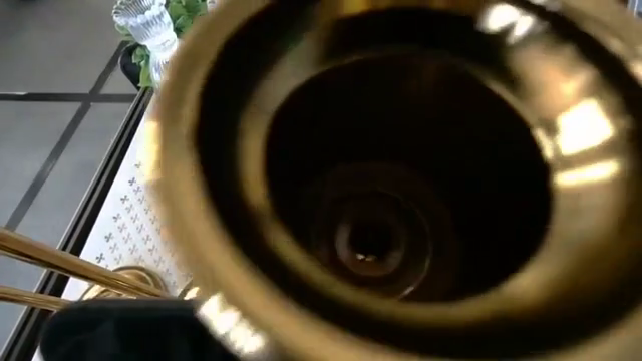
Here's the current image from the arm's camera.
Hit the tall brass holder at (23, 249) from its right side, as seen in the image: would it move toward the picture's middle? no
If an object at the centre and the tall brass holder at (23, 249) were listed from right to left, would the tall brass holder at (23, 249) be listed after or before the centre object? after
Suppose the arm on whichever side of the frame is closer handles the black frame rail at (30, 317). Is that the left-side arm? yes
